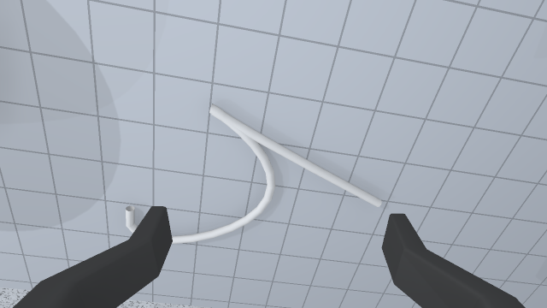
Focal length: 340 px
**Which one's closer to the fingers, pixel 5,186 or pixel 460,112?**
pixel 460,112

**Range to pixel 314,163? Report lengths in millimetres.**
approximately 237 mm

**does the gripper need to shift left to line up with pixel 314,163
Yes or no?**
no

